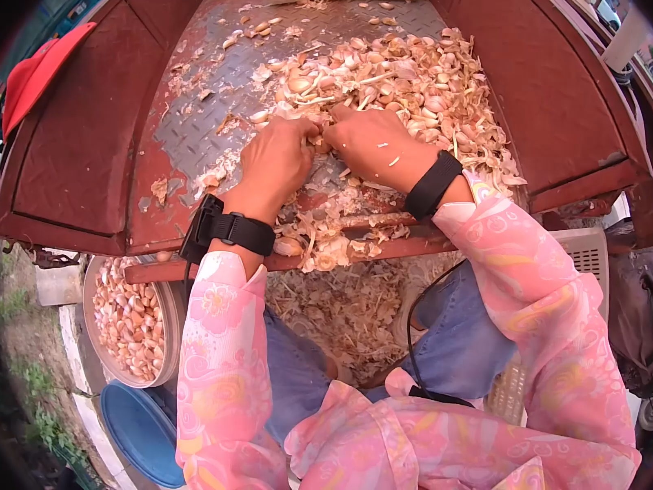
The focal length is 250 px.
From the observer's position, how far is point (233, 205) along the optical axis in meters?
0.208

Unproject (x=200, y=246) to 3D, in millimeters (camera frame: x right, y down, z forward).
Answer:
(-123, 1, 223)

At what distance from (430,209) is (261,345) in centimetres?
20.5

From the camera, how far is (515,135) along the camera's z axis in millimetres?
275

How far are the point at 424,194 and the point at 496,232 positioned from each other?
0.238ft

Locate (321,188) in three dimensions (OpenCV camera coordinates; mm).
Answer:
(-6, -69, 303)

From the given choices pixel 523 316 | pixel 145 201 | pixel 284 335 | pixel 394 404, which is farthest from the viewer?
pixel 284 335

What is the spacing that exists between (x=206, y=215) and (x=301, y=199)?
120 millimetres

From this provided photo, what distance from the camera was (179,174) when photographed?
315 mm

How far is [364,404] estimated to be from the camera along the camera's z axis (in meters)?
0.317

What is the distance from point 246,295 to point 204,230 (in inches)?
3.14

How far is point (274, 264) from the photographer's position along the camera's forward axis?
301mm

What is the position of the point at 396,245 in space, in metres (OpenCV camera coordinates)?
(0.087, 0.001, 0.307)

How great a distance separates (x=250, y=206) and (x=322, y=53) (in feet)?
1.098

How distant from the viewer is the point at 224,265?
0.190 metres

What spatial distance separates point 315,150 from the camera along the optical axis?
30.2 centimetres

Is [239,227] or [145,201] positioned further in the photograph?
[145,201]

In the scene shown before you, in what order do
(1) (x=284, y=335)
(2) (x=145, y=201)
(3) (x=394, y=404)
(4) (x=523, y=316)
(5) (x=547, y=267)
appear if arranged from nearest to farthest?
(5) (x=547, y=267) → (4) (x=523, y=316) → (3) (x=394, y=404) → (2) (x=145, y=201) → (1) (x=284, y=335)

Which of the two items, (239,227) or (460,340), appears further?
(460,340)

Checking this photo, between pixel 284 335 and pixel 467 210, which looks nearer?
pixel 467 210

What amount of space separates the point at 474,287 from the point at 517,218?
12.4 cm

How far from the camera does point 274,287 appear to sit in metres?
0.712

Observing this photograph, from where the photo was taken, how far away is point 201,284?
0.618 ft
